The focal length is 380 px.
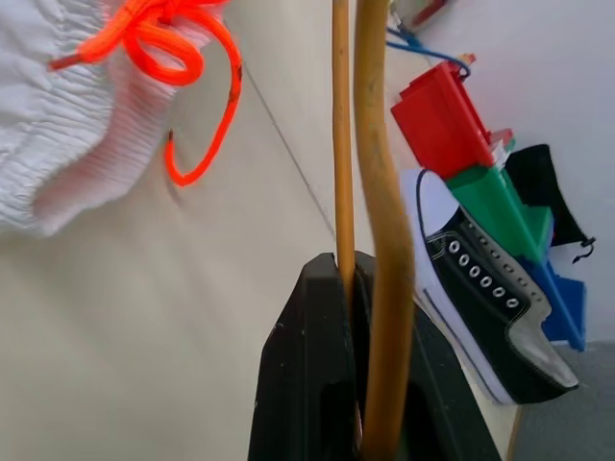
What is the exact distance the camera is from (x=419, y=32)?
1.867ft

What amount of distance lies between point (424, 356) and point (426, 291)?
30.7cm

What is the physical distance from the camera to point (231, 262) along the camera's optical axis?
220mm

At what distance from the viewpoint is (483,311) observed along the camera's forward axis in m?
0.369

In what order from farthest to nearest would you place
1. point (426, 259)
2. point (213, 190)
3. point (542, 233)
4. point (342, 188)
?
point (542, 233), point (426, 259), point (213, 190), point (342, 188)

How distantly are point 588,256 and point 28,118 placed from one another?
0.682 m

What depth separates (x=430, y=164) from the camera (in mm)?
448

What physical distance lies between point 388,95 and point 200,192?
0.313 meters

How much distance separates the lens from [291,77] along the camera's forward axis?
0.318 meters

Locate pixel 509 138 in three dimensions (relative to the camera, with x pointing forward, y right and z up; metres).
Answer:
(0.486, 0.264, 0.116)

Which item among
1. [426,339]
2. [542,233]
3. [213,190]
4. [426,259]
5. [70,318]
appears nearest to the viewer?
[426,339]

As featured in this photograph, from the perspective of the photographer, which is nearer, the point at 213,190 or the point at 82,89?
the point at 82,89

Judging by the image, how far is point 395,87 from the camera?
1.533 ft

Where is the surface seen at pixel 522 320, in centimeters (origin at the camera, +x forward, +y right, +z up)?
(37.5, 21.7, -9.2)

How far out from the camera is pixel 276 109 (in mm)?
292

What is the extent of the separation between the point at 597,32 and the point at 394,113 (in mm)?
283

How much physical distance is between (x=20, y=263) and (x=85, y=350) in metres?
0.043

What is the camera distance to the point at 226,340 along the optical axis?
8.04 inches

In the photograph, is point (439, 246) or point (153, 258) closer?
point (153, 258)

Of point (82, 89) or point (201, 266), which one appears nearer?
point (82, 89)

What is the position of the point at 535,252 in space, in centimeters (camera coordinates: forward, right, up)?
(41.8, 25.6, -2.6)

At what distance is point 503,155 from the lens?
0.438 metres

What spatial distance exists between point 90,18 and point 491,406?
47.1 centimetres
